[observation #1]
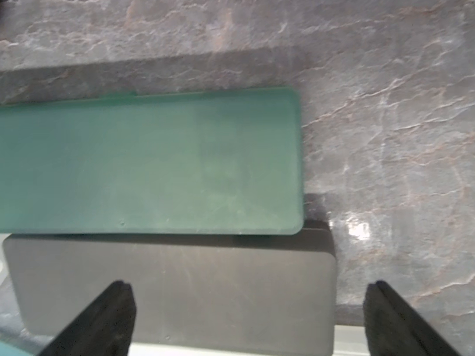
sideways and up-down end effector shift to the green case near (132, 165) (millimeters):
57 to the left, then 9 up
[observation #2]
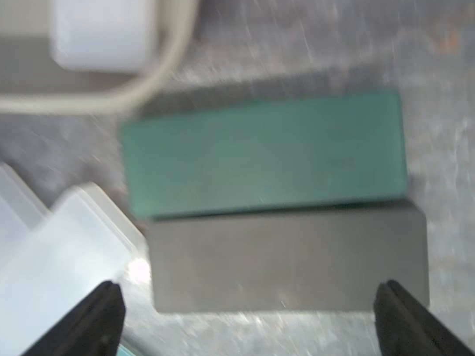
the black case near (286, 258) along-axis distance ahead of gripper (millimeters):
81
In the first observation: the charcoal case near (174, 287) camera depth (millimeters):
164
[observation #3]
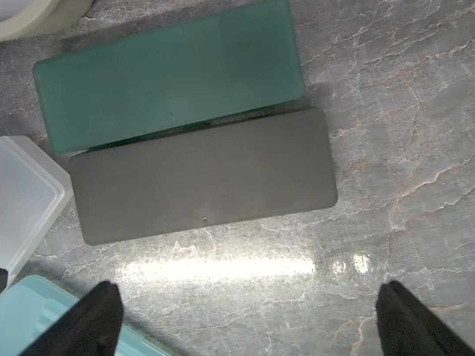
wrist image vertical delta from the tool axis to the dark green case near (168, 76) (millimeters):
29 up
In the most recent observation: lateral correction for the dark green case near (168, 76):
left
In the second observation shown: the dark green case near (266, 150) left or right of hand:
right
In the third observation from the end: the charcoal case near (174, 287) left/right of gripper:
left
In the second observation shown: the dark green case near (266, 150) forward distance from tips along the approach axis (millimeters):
108
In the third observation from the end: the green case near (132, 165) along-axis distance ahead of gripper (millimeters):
63
